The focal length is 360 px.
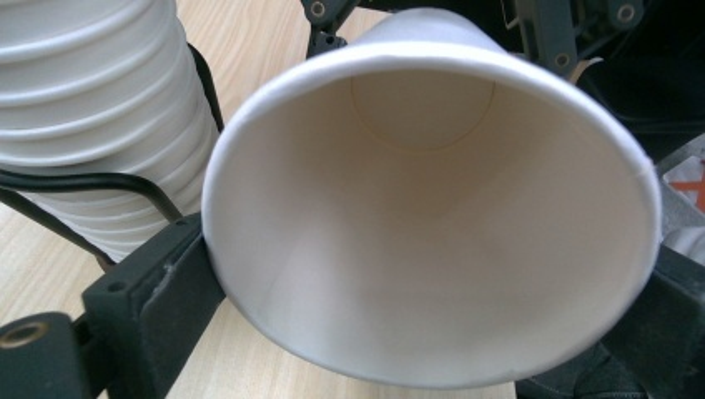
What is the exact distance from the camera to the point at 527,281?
3.42 inches

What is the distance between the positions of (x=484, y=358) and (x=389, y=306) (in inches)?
1.08

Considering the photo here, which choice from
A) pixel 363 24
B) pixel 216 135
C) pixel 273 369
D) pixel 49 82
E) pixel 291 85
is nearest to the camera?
pixel 291 85

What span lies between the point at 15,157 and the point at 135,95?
0.142ft

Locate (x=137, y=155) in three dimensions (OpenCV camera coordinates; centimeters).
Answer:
(-8.2, -1.7, 13.6)

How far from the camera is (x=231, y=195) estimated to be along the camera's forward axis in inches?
2.97

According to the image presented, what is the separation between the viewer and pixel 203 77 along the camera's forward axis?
0.583 feet

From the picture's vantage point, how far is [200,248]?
75 mm

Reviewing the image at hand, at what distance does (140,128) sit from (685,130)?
44.3cm

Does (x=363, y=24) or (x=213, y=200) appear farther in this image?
(x=363, y=24)

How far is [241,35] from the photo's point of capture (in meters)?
0.393

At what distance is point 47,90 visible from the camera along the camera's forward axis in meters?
0.104

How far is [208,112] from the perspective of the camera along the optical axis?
0.175 m

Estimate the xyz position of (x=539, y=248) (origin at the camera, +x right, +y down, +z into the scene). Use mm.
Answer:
(45, 12, 86)

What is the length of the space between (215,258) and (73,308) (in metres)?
0.211

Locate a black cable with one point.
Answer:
(85,177)

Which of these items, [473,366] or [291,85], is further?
[473,366]

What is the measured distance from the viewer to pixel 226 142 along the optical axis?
62 mm

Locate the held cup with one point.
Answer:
(429, 231)
